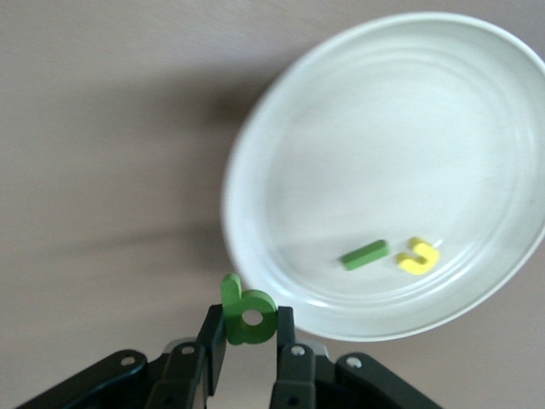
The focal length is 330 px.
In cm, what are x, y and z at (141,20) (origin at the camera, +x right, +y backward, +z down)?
(-6.6, -16.2, -9.2)

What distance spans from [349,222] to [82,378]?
0.525ft

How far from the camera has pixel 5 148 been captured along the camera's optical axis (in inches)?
7.12

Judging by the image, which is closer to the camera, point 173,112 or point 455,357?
point 173,112

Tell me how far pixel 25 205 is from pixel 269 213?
0.479 feet

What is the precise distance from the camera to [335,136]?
188 mm

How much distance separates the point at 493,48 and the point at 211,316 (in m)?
0.188

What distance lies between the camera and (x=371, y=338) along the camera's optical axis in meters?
0.228

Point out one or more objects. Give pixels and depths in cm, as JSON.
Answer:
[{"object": "beige plate", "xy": [477, 102], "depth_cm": 18.5}]

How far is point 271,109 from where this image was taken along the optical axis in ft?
0.542

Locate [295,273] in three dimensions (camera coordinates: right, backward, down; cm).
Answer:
(1.4, -22.0, 4.5)

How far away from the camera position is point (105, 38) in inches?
6.44

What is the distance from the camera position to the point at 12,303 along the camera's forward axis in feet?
0.726

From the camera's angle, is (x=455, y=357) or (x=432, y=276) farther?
(x=455, y=357)

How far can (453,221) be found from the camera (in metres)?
0.217

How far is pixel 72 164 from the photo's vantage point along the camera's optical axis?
18.7 centimetres

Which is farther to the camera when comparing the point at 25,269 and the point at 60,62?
the point at 25,269

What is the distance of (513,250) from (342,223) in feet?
0.372
